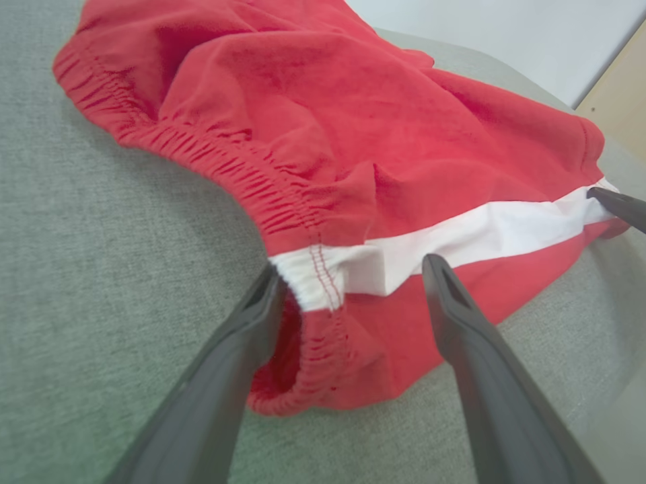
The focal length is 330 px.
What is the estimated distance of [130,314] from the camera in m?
0.11

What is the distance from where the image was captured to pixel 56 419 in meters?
0.09

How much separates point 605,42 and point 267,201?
52.34 inches

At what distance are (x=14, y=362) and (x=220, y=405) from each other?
0.07 m

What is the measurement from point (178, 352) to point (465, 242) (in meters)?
0.14

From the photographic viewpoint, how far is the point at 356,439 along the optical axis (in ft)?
0.36

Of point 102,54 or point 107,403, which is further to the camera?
point 102,54

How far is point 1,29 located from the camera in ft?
0.59

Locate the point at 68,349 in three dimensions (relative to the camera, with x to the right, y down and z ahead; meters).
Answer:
(-0.075, 0.032, 0.098)

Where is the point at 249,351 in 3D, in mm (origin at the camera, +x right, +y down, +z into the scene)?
(-17, 26, 77)

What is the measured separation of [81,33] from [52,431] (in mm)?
153

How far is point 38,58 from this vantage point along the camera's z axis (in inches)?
6.69

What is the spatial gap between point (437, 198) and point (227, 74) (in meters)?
0.12

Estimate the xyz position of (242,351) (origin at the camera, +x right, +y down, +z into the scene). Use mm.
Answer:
(-18, 25, 74)

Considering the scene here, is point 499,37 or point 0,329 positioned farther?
point 499,37

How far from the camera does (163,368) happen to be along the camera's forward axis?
103 millimetres

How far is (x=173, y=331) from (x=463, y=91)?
0.24 meters

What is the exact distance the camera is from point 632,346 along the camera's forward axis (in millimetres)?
188

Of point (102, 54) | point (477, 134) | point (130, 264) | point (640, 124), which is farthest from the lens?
point (640, 124)

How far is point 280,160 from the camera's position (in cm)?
11.3

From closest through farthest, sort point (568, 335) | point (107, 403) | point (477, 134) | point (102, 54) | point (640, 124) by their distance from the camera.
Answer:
point (107, 403) → point (102, 54) → point (568, 335) → point (477, 134) → point (640, 124)

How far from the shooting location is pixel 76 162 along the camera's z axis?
136 millimetres

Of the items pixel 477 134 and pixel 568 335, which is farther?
pixel 477 134
